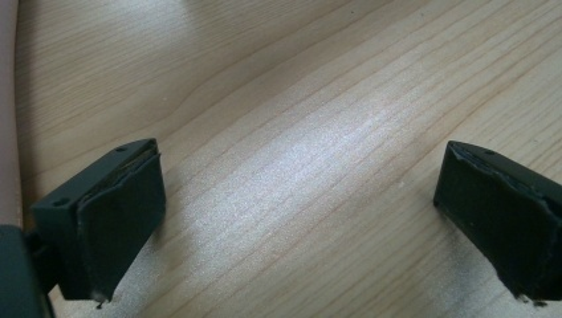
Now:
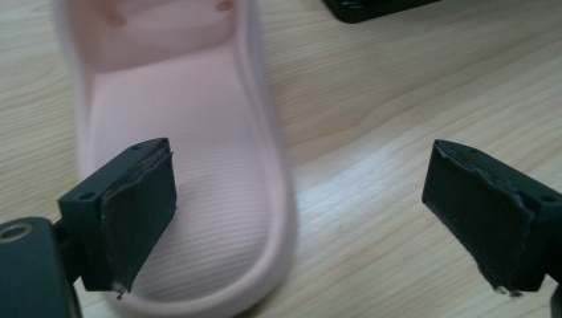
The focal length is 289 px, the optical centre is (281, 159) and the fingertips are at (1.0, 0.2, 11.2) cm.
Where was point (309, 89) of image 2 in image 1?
[102, 71]
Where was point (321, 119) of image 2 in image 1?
[113, 116]
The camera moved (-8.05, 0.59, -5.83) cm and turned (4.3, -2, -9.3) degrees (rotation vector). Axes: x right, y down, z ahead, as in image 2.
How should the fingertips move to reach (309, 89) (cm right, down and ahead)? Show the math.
Same point in image 1: (102, 71)
Lens distortion: small
Without the rotation = (102, 71) rotated by (-4.3, 2, 9.3) degrees = (134, 70)
Parallax in x = 134 - 309 = -175 px
Pixels from centre = 134 - 281 = -147 px
Depth = (focal length · move right - pixels from centre · move ahead) / parallax = (289 · (-8.05) - (-147) · (-5.83)) / (-175) = (-2326.45 - 857.01) / (-175) = -3183.46 / (-175) = 18.2 cm
Right of the camera = (x - centre x) · depth / focal length = (309 - 281) · 18.2 / 289 = 1.8 cm
Down from the camera = (y - centre y) · depth / focal length = (89 - 159) · 18.2 / 289 = -4.4 cm
Offset = (right, down, depth) - fingertips = (1.8, -4.4, 18.2) - (1.0, 0.2, 11.2) = (0.8, -4.6, 7.0) cm
Would closing now pinch that exact spot? no
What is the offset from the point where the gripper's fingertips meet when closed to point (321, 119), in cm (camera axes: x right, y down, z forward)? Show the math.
Same point in image 1: (113, 116)
Lens distortion: small
Without the rotation = (113, 116) rotated by (-4.3, 2, 9.3) degrees = (135, 114)
Parallax in x = 135 - 321 = -186 px
Pixels from centre = 135 - 281 = -146 px
Depth = (focal length · move right - pixels from centre · move ahead) / parallax = (289 · (-8.05) - (-146) · (-5.83)) / (-186) = (-2326.45 - 851.18) / (-186) = -3177.63 / (-186) = 17.1 cm
Right of the camera = (x - centre x) · depth / focal length = (321 - 281) · 17.1 / 289 = 2.4 cm
Down from the camera = (y - centre y) · depth / focal length = (119 - 159) · 17.1 / 289 = -2.4 cm
Offset = (right, down, depth) - fingertips = (2.4, -2.4, 17.1) - (1.0, 0.2, 11.2) = (1.4, -2.6, 5.9) cm
Would closing now pinch that exact spot? no
